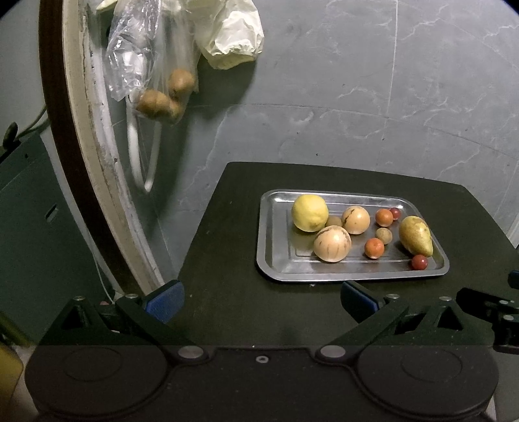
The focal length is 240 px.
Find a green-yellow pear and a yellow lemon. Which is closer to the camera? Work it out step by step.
Green-yellow pear: pixel (415, 235), depth ≈ 29.2 cm
Yellow lemon: pixel (308, 213), depth ≈ 32.5 cm
Depths: 29.2 < 32.5
Closer to the camera: green-yellow pear
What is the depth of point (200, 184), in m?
0.613
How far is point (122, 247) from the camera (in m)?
0.595
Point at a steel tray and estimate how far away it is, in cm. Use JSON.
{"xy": [276, 259], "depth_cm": 30.8}
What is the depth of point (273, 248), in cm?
32.3
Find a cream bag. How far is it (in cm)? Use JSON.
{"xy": [231, 35], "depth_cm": 32.5}
